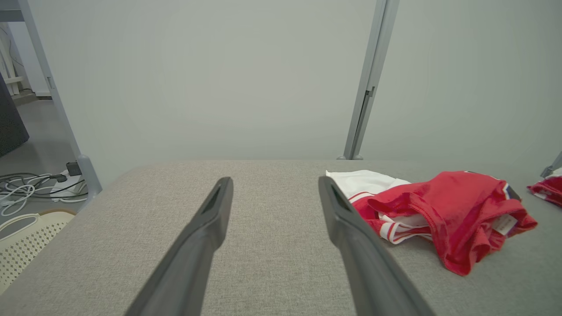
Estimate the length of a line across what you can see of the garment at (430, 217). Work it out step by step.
Actual size ≈ 15.2 cm
Edges: (395, 243), (490, 177)
Size in pixels = √((490 - 395)² + (243 - 177)²) = 116 px
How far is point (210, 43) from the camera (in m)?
0.619
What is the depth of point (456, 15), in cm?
63.5
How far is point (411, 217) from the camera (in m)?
0.278
